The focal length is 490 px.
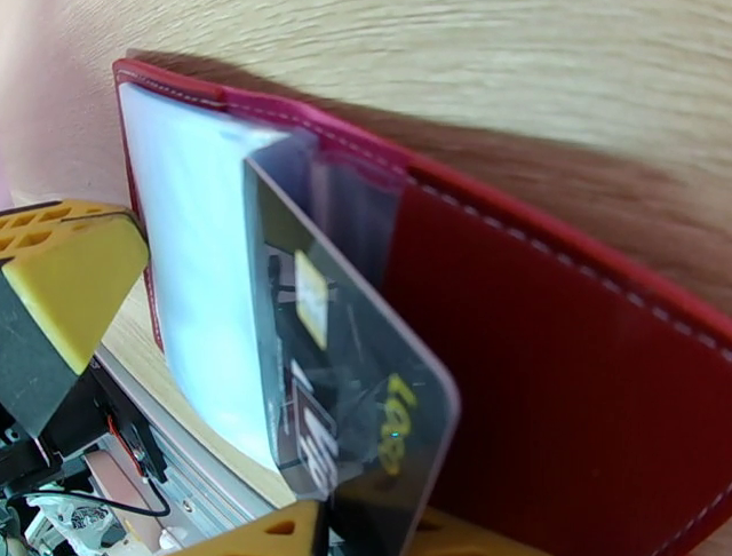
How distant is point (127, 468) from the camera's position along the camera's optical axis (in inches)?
22.45

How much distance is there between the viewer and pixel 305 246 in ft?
0.21

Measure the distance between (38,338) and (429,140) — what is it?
0.10 m

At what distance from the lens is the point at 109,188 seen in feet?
0.51

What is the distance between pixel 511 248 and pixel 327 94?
37 millimetres

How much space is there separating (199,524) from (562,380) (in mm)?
336

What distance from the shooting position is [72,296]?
103 millimetres

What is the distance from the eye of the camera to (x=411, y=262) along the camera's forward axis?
6.5 cm

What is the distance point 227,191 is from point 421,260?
1.56 inches

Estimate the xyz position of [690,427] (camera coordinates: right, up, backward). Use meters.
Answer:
(0.037, -0.017, -0.043)

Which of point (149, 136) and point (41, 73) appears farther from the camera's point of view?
point (41, 73)

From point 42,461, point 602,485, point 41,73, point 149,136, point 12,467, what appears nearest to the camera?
point 602,485

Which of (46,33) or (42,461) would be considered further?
(42,461)

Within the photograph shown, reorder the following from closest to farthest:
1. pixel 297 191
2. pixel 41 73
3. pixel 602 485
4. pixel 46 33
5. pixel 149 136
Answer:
pixel 602 485
pixel 297 191
pixel 149 136
pixel 46 33
pixel 41 73

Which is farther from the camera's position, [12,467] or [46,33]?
[12,467]

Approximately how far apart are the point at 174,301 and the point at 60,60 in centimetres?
12.9

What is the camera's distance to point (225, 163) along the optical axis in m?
0.08

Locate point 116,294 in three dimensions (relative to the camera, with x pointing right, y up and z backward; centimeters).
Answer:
(-6.5, -0.4, -11.4)

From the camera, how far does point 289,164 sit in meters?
0.07

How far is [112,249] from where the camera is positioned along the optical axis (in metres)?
0.11

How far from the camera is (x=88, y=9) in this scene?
118 millimetres

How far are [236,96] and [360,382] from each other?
0.05 metres

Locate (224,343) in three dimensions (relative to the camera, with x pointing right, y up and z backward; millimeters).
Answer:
(-32, -15, -107)
